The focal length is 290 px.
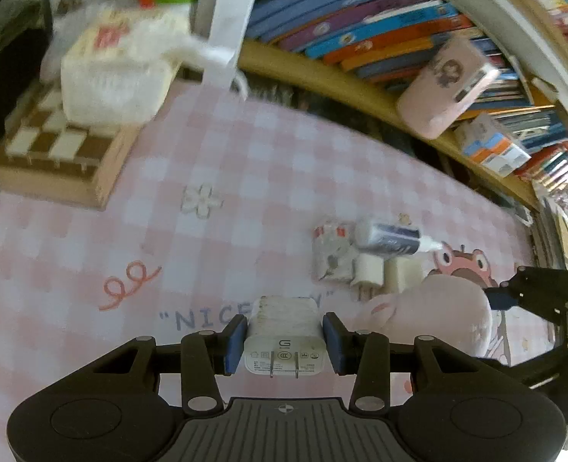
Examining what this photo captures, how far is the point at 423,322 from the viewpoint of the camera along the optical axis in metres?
0.159

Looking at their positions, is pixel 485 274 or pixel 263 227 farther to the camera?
pixel 485 274

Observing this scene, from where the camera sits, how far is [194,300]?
0.739 feet

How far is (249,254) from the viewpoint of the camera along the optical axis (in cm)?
25.9

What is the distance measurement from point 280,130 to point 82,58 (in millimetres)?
246

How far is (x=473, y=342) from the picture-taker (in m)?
0.146

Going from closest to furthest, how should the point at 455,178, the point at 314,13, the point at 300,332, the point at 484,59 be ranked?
the point at 300,332 < the point at 484,59 < the point at 314,13 < the point at 455,178

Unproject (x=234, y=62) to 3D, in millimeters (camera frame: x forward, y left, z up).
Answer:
(325, 65, 222)

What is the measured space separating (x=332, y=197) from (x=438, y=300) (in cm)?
18.1

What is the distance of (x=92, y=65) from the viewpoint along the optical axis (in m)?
0.150

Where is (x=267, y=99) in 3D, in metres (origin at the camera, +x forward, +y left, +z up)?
(0.430, 0.026, 0.215)

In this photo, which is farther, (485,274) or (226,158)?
(485,274)

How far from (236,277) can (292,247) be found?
0.064m

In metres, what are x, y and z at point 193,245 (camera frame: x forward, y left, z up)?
(0.246, 0.081, -0.012)

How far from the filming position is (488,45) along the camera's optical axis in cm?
28.5

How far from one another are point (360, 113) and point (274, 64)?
0.236 metres

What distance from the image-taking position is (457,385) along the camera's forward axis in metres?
0.057

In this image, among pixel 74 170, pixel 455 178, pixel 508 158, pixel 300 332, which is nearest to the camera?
pixel 300 332

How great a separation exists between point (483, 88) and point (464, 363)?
386 millimetres

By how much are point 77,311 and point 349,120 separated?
502 millimetres

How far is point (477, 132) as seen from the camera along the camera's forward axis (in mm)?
384

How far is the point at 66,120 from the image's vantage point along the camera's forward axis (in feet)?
0.664

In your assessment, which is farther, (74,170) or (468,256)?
(468,256)
